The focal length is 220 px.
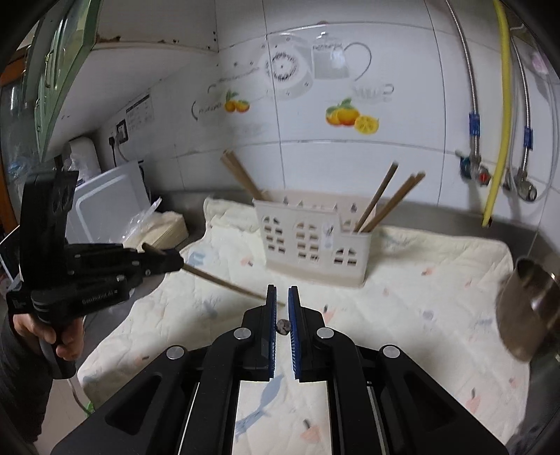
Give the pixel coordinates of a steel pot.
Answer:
(525, 308)

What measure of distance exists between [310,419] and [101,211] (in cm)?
62.5

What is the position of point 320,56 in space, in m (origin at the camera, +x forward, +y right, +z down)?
(0.285, 0.075, -0.334)

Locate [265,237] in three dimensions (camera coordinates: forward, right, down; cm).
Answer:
(38.3, -2.5, -0.1)

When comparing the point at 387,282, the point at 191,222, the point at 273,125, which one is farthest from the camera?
the point at 191,222

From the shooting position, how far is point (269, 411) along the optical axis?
0.616 feet

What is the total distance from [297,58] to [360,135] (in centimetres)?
19.5

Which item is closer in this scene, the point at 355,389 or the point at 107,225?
the point at 355,389

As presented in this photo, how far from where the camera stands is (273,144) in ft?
1.389

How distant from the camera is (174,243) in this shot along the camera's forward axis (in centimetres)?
54.4

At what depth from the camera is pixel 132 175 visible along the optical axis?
50.1cm

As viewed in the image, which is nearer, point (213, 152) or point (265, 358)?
point (265, 358)

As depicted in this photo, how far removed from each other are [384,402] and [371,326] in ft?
0.875

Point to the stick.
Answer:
(228,284)

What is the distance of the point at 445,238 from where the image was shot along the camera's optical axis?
13.01 inches

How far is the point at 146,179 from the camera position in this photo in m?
0.653

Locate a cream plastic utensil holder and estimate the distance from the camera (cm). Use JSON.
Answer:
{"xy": [312, 238], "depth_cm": 32.9}

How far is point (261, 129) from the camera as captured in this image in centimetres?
41.3

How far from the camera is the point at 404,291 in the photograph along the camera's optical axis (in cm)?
31.8

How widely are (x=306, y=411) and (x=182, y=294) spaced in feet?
0.985
